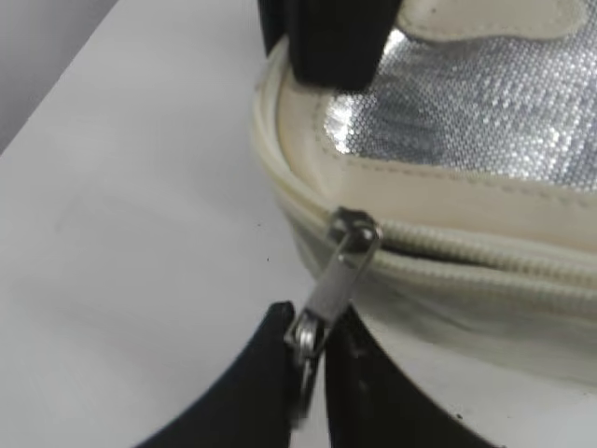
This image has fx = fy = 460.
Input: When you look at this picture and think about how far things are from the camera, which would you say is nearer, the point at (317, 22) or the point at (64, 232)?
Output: point at (317, 22)
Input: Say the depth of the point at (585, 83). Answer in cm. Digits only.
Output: 10.3
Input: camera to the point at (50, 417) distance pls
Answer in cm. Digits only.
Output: 24.6
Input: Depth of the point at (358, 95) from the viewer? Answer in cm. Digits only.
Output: 11.3
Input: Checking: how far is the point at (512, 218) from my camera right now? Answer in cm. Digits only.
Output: 9.1
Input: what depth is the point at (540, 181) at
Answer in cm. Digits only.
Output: 9.5
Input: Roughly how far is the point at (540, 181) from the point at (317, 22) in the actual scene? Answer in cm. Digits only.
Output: 5.8
